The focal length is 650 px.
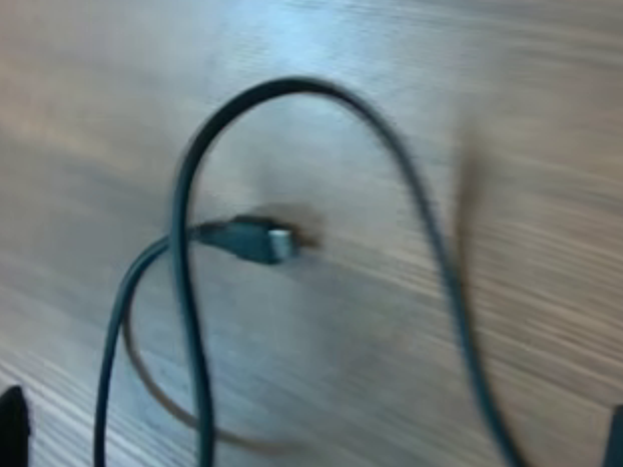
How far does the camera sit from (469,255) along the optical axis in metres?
0.25

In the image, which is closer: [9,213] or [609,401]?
[609,401]

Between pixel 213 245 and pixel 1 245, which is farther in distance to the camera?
pixel 1 245

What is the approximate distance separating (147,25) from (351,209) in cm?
14.1

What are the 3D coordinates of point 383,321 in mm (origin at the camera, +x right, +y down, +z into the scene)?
(30, 37, 274)

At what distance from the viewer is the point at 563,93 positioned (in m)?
0.23

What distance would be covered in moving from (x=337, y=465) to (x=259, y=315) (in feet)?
0.25

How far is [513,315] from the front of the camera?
24.8 centimetres

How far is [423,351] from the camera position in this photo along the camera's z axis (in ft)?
0.88

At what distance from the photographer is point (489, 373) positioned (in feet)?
0.84

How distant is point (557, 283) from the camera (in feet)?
0.78

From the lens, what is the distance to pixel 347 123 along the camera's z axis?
10.68 inches

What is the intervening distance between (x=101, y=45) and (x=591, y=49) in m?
0.24

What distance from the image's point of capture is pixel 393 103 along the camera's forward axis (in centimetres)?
26.1

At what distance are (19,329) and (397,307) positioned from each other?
0.24 metres

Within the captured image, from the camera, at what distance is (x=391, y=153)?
263mm

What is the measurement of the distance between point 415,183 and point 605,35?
8.8 centimetres

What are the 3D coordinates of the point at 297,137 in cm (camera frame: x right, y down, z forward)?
(-0.6, -4.2, 28.4)

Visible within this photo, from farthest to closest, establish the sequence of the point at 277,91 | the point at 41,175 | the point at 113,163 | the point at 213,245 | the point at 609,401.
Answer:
the point at 41,175 → the point at 113,163 → the point at 213,245 → the point at 277,91 → the point at 609,401

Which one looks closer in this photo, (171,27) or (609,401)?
(609,401)

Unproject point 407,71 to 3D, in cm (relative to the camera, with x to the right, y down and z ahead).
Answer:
(3.9, -6.5, 25.6)

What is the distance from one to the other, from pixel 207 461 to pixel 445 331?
5.63 inches

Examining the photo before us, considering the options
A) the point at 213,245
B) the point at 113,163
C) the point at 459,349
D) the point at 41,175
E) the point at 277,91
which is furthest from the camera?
the point at 41,175
